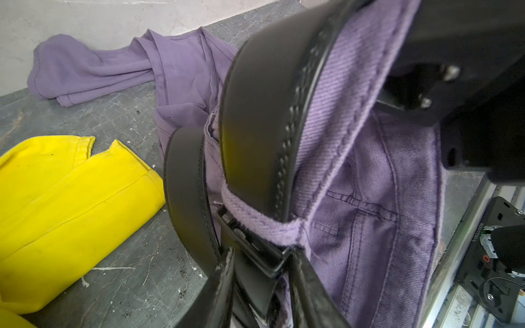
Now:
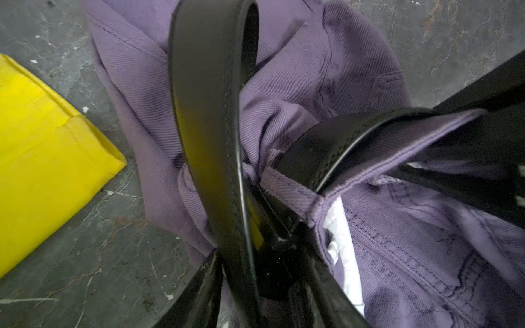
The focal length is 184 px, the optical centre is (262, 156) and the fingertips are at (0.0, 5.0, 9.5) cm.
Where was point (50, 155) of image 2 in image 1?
[137, 190]
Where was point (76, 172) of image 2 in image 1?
[150, 198]
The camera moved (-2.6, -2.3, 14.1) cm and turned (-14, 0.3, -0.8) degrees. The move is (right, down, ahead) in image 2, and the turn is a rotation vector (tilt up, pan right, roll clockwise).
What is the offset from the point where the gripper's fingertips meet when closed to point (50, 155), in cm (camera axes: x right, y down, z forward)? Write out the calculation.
Same point in image 1: (137, 190)
Lens distortion: small
Without the rotation = (137, 190) rotated by (14, -0.3, 0.8) degrees = (137, 143)
Shift in x = 137 - 50 = 87 px
Pixels from centre = 137 - 262 = -125 px
Depth = (focal length * move right - pixels from centre * move ahead) / shift = (184 * (-2.6) - (-125) * 14.1) / 87 = (-478.4 - (-1762.5)) / 87 = 1284.1 / 87 = 14.8 cm
Right of the camera = (x - centre x) * depth / focal length = (50 - 262) * 14.8 / 184 = -17.1 cm
Down from the camera = (y - centre y) * depth / focal length = (155 - 156) * 14.8 / 184 = -0.1 cm
Offset = (right, down, depth) - fingertips = (-17.1, -0.1, 14.8) - (0.0, 5.0, 9.5) = (-17.1, -5.1, 5.3) cm
Is that point where the fingertips would close? no
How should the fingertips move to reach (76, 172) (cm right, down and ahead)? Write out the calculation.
Same point in image 1: (150, 198)
Lens distortion: small
Without the rotation = (150, 198) rotated by (14, -0.3, 0.8) degrees = (151, 151)
Shift in x = 151 - 76 = 75 px
Pixels from centre = 151 - 262 = -111 px
Depth = (focal length * move right - pixels from centre * move ahead) / shift = (184 * (-2.6) - (-111) * 14.1) / 75 = (-478.4 - (-1565.1)) / 75 = 1086.7 / 75 = 14.5 cm
Right of the camera = (x - centre x) * depth / focal length = (76 - 262) * 14.5 / 184 = -14.7 cm
Down from the camera = (y - centre y) * depth / focal length = (172 - 156) * 14.5 / 184 = 1.3 cm
Offset = (right, down, depth) - fingertips = (-14.7, 1.3, 14.5) - (0.0, 5.0, 9.5) = (-14.7, -3.7, 5.0) cm
Is that point where the fingertips would close? no
